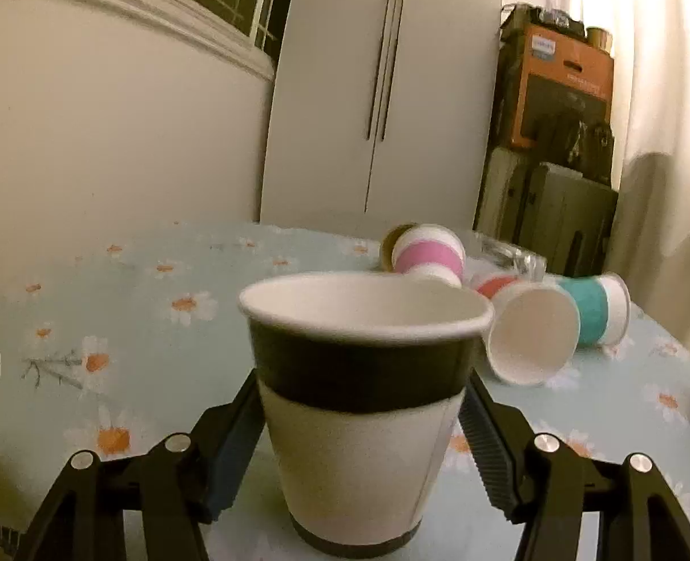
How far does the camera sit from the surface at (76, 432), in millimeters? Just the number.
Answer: 128
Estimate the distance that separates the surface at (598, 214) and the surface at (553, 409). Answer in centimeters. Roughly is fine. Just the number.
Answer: 106
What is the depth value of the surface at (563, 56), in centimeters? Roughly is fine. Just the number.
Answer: 95
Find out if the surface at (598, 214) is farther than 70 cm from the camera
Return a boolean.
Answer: true
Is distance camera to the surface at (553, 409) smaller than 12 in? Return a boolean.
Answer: true
